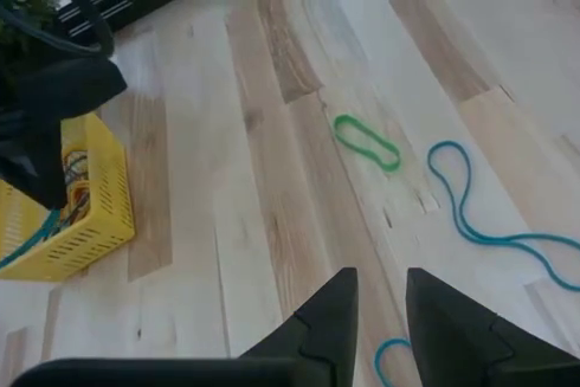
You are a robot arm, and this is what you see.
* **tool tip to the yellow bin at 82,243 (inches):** 12.3
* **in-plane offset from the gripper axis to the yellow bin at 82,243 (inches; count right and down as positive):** (-9.1, 3.0)
